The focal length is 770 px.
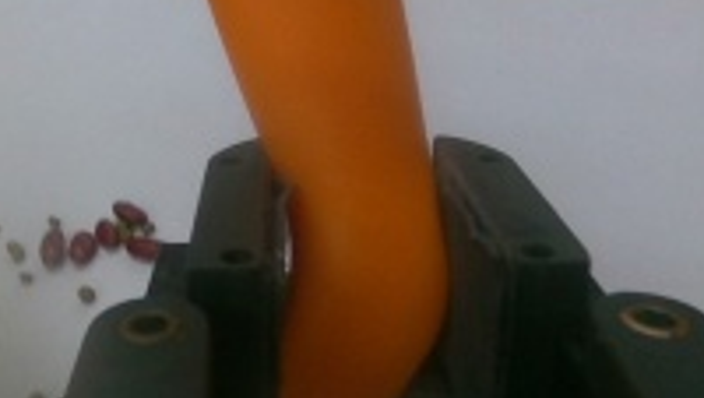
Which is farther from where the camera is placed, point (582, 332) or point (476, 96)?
point (476, 96)

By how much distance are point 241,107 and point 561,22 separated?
13.5 centimetres

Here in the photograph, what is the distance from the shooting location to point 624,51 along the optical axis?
0.299m

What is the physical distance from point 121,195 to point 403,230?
0.682 feet

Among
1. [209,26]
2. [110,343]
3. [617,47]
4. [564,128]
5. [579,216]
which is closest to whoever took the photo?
[110,343]

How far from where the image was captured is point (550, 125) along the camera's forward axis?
274mm

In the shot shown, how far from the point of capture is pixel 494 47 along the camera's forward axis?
31.1cm

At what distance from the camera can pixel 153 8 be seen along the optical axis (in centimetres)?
37.2

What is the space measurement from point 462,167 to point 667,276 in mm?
148

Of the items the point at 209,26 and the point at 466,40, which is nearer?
the point at 466,40

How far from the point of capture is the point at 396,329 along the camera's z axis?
9.0 centimetres

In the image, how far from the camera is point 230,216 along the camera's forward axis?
0.272 ft

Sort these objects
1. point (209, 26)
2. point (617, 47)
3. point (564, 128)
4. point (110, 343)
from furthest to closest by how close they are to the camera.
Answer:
point (209, 26), point (617, 47), point (564, 128), point (110, 343)

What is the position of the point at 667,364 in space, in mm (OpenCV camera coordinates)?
(26, 14, 67)

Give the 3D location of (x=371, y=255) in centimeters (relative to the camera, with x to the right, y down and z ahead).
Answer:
(0.2, 0.6, 8.8)

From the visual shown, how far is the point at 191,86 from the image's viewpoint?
32.0 centimetres

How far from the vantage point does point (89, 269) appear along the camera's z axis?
0.823 ft

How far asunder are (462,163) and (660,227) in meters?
0.158

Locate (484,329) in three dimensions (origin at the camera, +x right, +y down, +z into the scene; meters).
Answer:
(0.013, 0.013, 0.082)

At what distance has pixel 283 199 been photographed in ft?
0.292

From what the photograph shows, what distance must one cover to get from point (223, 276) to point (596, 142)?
0.216 m

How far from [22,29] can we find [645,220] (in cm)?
30.5

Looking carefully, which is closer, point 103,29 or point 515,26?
point 515,26
